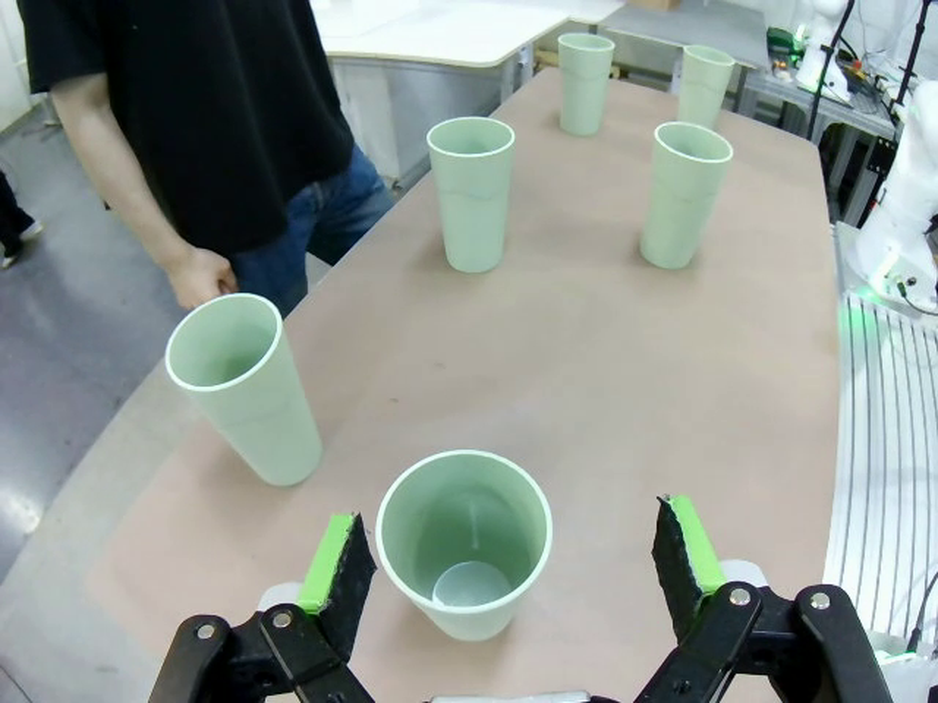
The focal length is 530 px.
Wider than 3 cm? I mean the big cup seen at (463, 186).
yes

